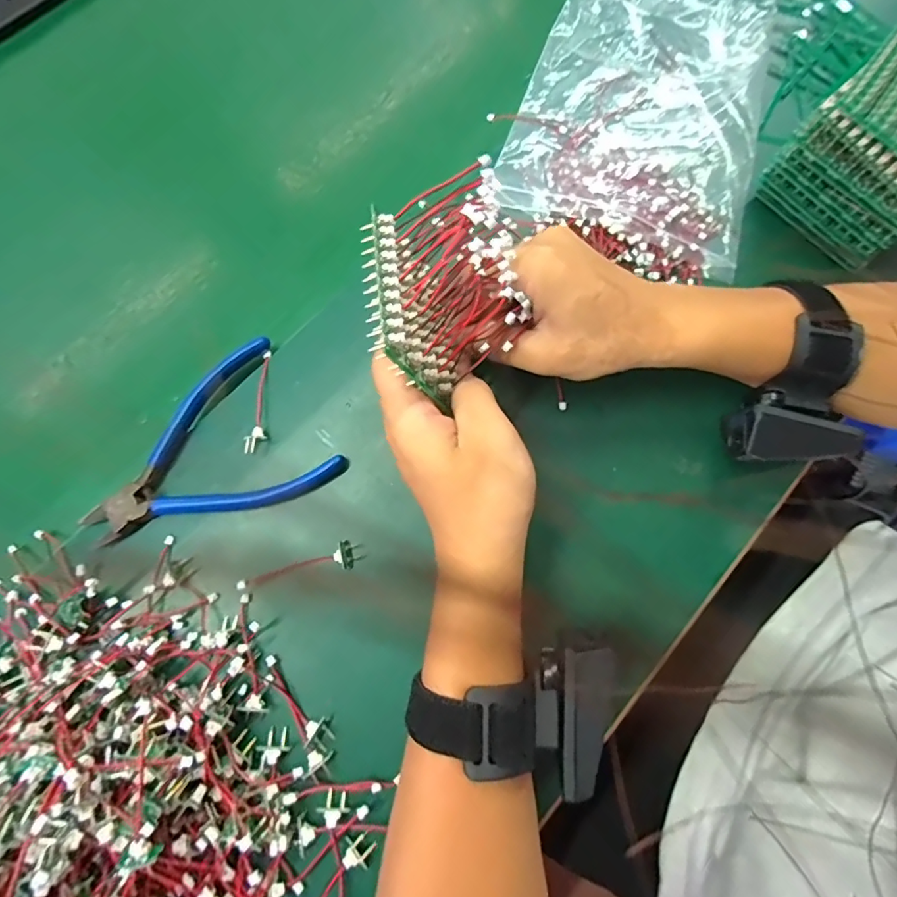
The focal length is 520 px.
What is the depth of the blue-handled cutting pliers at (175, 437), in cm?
30.5
